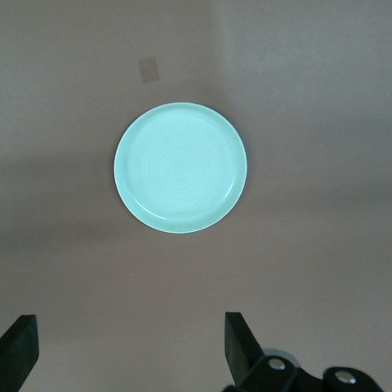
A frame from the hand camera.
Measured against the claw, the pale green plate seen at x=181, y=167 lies right.
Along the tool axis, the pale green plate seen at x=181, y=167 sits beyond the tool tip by 29.8 cm.
